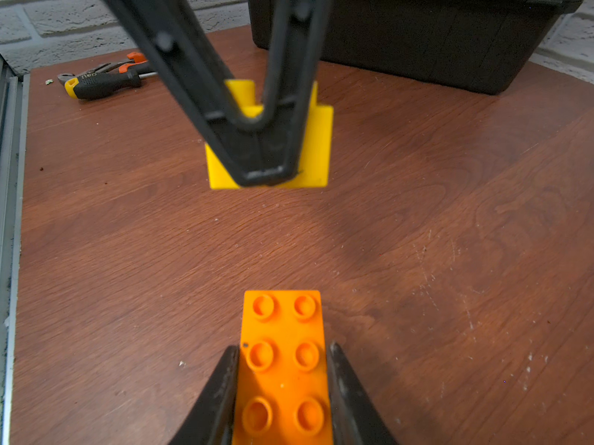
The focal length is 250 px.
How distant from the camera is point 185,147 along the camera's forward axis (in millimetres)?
249

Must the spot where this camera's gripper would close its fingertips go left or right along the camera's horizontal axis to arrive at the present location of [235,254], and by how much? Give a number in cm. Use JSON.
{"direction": "left", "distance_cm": 4.1}

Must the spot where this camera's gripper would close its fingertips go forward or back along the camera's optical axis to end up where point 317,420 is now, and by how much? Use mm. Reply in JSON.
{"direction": "back", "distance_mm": 19}

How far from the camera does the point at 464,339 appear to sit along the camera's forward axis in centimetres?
15.7

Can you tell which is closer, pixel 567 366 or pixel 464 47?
pixel 567 366

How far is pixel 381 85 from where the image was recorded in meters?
0.339

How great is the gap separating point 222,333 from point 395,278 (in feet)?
0.393

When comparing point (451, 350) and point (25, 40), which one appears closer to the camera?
point (451, 350)

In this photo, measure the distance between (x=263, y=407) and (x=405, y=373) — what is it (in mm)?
101

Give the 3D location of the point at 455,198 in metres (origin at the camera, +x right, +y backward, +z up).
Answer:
(0.138, -0.225, 0.020)

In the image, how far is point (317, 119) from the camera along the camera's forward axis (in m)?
0.068

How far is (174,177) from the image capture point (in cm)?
22.2

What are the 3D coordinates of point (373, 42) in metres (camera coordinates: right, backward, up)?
(0.105, -0.349, 0.234)

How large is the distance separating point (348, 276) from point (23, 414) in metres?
0.193

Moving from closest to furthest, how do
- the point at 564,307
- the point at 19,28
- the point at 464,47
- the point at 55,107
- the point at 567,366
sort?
the point at 567,366
the point at 564,307
the point at 55,107
the point at 464,47
the point at 19,28

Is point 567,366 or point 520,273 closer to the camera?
point 567,366

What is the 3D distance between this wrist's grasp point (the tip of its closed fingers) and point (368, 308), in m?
0.084

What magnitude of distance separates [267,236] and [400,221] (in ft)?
0.355

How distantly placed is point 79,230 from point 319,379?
208 mm

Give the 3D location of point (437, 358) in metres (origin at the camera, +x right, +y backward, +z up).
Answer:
(0.081, -0.150, -0.073)

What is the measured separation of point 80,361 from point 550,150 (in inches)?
17.19

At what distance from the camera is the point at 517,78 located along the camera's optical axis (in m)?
0.369

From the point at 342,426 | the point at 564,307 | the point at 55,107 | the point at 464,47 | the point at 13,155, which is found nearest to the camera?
the point at 342,426

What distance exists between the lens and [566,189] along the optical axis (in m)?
0.239

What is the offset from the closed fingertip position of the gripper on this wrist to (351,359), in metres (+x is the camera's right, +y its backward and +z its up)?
(0.035, -0.050, -0.024)

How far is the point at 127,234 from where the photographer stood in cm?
18.5

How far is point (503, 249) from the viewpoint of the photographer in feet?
0.645
